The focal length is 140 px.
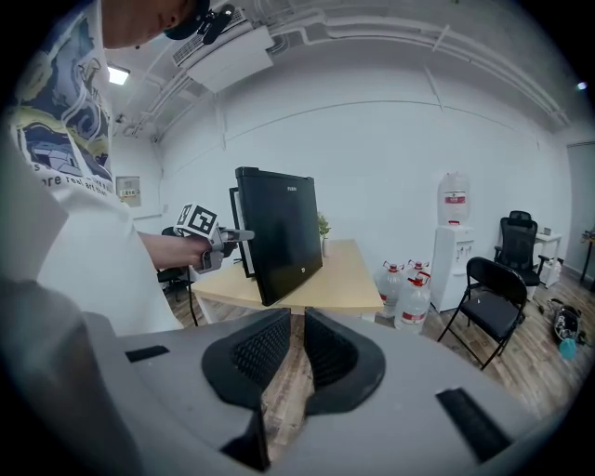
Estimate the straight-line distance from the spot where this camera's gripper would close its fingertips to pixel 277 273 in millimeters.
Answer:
405

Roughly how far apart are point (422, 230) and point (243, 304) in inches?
62.42

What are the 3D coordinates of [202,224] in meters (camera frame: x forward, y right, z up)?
(0.275, -0.212, 0.033)

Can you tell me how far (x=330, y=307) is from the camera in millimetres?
447

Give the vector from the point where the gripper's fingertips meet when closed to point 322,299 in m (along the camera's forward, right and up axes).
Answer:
(0.386, 0.094, -0.169)

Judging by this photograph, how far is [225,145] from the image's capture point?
147.4 centimetres

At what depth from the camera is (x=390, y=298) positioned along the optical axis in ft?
3.622

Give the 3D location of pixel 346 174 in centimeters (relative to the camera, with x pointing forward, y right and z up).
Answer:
(121.7, 44.8, 61.3)

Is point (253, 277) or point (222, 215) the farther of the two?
point (222, 215)

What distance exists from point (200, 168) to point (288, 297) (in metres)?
2.121

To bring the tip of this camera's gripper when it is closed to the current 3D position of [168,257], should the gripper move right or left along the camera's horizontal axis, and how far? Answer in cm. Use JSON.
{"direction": "left", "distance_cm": 28.2}

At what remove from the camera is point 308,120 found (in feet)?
3.923

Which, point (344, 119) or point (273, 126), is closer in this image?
point (344, 119)

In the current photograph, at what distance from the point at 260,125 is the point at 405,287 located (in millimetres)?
2169

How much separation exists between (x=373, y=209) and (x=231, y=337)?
1.400 m

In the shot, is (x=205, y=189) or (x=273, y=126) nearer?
(x=273, y=126)

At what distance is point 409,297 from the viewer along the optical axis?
0.882 meters

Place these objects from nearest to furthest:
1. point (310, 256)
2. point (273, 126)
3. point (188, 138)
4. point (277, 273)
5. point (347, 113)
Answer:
point (277, 273), point (310, 256), point (347, 113), point (273, 126), point (188, 138)

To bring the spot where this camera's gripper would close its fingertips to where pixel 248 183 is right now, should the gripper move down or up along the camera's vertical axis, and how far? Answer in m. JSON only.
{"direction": "up", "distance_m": 0.220}

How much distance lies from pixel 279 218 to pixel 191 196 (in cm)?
205.6

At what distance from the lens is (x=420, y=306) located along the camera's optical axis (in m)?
0.805

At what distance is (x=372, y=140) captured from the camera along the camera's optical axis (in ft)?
3.557

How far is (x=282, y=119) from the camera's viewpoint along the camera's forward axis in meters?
1.256

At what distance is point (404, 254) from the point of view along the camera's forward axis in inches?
47.01

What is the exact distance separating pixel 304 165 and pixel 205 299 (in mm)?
1390

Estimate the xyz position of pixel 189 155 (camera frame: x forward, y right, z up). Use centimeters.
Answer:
(163.5, -166.2, 127.7)

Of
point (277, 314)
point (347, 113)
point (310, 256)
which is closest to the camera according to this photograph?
point (277, 314)
